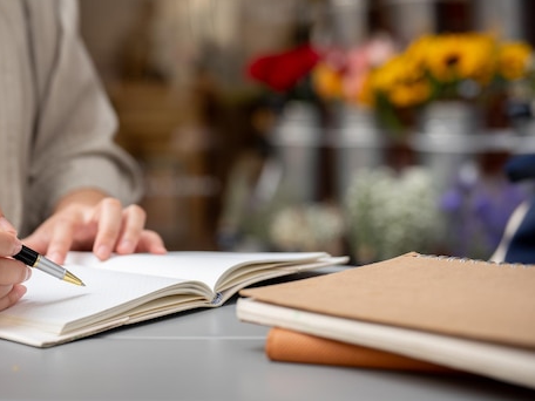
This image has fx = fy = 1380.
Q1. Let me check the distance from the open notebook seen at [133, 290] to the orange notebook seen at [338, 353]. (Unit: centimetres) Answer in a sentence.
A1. I get 16.0 centimeters.

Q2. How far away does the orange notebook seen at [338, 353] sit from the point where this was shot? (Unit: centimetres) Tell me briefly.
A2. About 69.8 centimeters.

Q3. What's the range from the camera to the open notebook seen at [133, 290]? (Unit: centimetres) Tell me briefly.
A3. Looks like 81.4 centimeters.

